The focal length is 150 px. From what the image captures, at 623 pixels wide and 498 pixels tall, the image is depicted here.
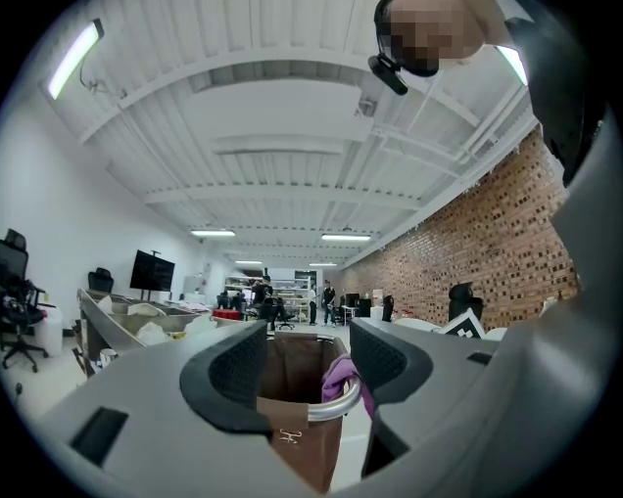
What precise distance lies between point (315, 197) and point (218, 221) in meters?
2.952

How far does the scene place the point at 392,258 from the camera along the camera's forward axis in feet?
12.497

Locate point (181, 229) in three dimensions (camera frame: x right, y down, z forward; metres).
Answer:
(-3.864, -0.573, 3.541)

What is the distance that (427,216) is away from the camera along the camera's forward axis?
8.651ft

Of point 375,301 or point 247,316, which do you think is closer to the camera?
point 247,316

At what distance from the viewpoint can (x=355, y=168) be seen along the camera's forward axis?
2.087 meters

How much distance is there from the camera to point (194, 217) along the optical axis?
3.288 metres

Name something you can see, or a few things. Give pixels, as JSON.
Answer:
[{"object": "rail", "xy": [336, 405]}, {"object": "cloth", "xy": [340, 373]}]

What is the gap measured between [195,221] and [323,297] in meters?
4.420

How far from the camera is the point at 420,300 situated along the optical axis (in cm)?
275.1

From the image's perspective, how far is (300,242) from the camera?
16.555 ft

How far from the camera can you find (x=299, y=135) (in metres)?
1.287

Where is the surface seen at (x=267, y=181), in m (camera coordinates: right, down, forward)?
(-0.755, -1.173, 2.365)

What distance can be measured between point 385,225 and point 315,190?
243.3cm

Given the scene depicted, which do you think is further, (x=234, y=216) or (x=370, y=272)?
(x=370, y=272)

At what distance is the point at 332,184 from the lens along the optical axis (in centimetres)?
247.6

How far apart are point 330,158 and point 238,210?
247.4 centimetres

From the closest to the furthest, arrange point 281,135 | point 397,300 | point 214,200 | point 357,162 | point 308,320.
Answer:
point 281,135 → point 357,162 → point 214,200 → point 397,300 → point 308,320
